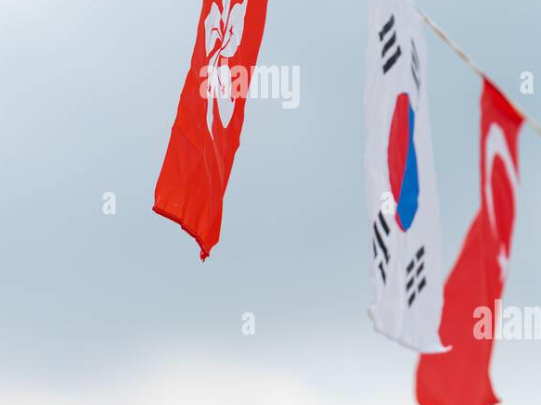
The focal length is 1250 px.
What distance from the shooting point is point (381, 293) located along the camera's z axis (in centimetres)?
820

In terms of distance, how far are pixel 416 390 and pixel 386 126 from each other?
190 centimetres

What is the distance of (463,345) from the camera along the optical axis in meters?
8.95

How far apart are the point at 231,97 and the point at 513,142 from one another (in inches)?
94.8

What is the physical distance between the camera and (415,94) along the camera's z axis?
8.83 metres

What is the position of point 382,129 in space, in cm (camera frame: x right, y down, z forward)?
(78, -51, 864)

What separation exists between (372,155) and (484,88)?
3.93ft

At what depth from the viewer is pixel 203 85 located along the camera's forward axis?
799 centimetres

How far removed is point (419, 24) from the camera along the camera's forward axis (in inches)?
349

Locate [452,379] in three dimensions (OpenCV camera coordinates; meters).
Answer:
(1.29, 1.25, 8.96)

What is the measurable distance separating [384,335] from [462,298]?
1.16 metres

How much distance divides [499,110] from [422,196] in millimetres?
1011

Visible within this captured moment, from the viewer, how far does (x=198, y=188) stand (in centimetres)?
795

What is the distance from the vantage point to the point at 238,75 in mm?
8072

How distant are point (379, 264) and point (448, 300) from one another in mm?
886

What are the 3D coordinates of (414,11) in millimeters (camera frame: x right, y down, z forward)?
(1017, -1351, 8788)

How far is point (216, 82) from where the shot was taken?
802 cm

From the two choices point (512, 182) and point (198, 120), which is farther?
point (512, 182)

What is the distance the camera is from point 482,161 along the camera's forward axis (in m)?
9.21
